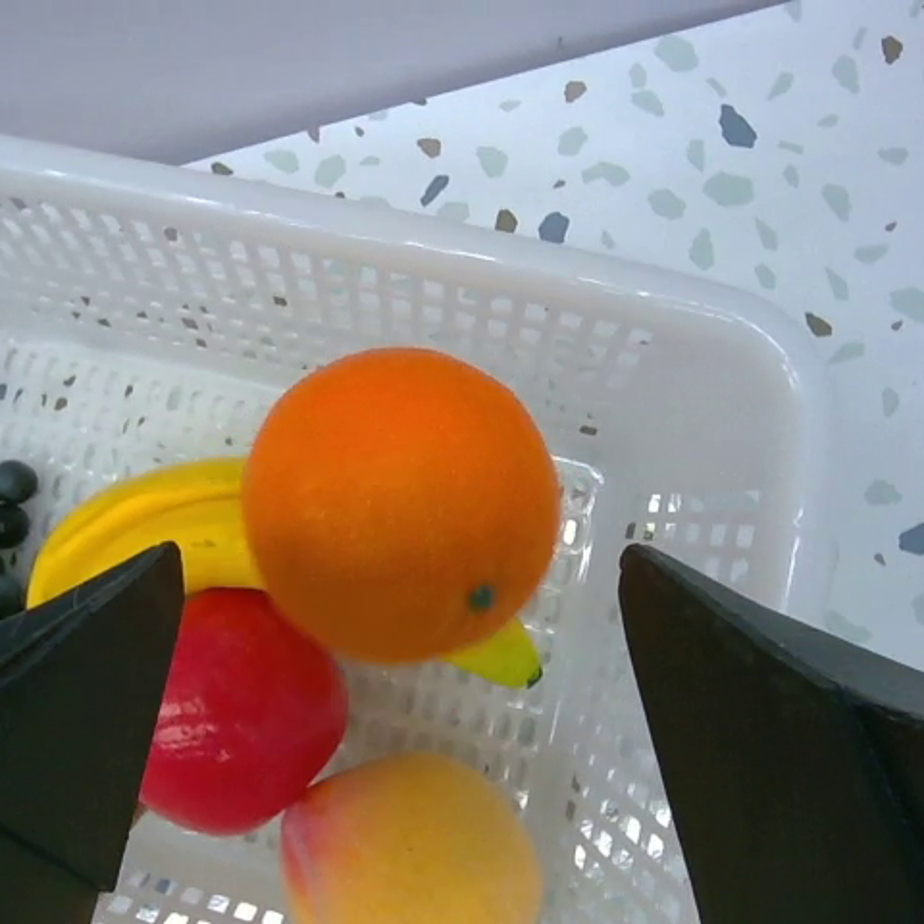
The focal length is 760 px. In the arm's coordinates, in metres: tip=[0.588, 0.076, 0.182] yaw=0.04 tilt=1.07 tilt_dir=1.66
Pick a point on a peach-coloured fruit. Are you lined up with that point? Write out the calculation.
Peach-coloured fruit: pixel (405, 838)
Spot straight below the gripper: (437, 593)
Error right in the picture: about -0.007 m
Error up in the picture: about -0.074 m
Picture right, in the arm's axes = (cos(yaw), sin(yaw)) = (cos(0.04), sin(0.04)) = (0.999, 0.040)
Picture up, in the arm's axes = (-sin(yaw), cos(yaw)) = (-0.040, 0.999)
Move = error right * picture right + error up * picture up = -0.007 * (0.999, 0.040) + (-0.074) * (-0.040, 0.999) = (-0.004, -0.074) m
Goal = tip + move = (0.588, 0.076) + (-0.004, -0.074) = (0.584, 0.002) m
Distance to move = sqrt((-0.004)^2 + (-0.074)^2) = 0.074 m
Lined up (within 0.02 m)? 0.074 >= 0.02, so no
